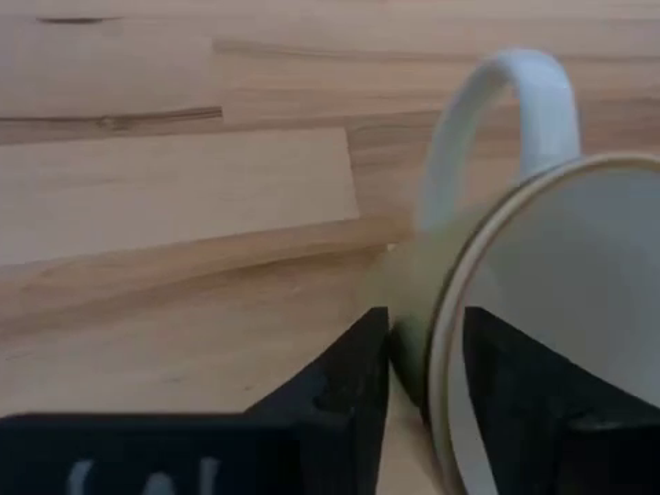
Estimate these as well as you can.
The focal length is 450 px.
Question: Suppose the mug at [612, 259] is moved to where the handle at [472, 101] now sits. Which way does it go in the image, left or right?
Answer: Left

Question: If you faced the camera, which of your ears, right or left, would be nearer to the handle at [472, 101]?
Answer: Left

